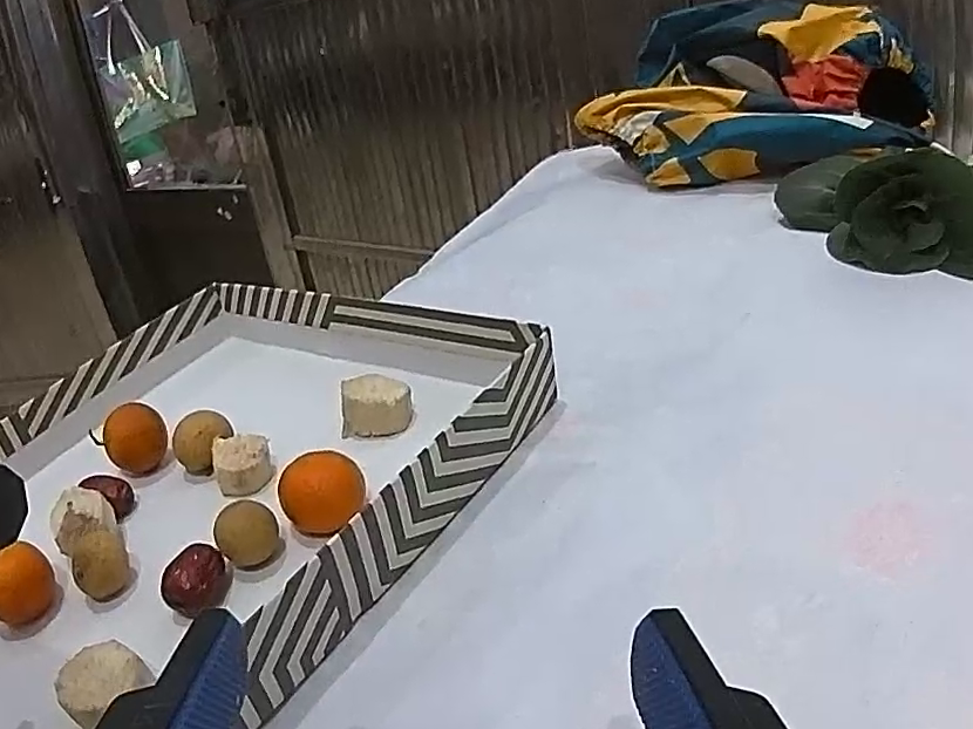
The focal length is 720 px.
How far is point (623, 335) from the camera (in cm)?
35.4
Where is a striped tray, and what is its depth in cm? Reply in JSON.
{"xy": [340, 583], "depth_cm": 21.8}
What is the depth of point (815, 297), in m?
0.35
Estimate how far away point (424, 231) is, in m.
1.06
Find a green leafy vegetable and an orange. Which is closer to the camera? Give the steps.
Green leafy vegetable: pixel (900, 212), depth: about 37.3 cm
Orange: pixel (320, 488), depth: about 25.7 cm
Compare the depths: 25.7 < 37.3
Closer: orange
